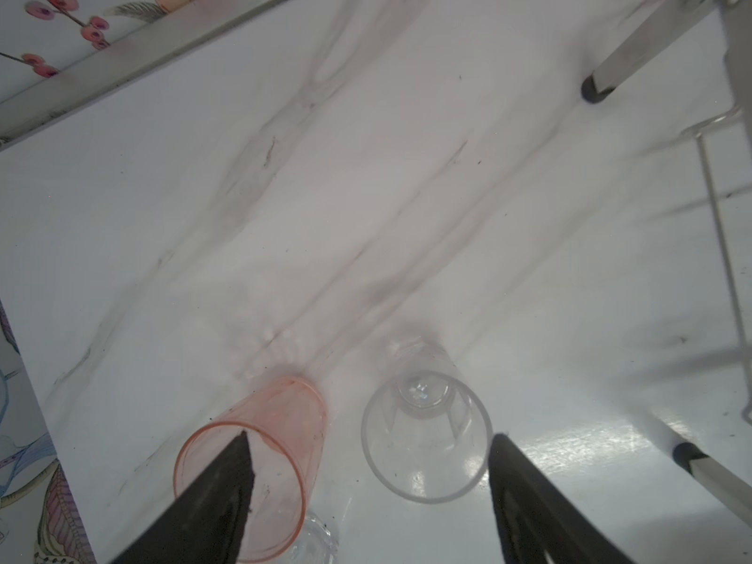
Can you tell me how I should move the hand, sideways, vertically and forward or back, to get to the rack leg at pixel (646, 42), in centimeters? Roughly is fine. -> 13 centimeters to the right, 11 centimeters up and 11 centimeters forward
